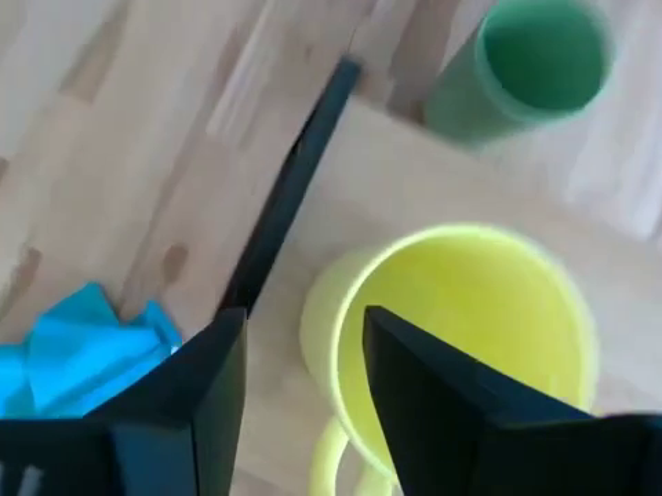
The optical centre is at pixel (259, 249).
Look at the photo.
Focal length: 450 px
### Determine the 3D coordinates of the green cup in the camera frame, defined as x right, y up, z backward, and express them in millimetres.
190, 130, -329

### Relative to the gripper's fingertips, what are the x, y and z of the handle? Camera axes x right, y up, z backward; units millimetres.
21, -85, -113

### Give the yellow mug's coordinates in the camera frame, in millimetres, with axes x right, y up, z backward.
87, -19, -163

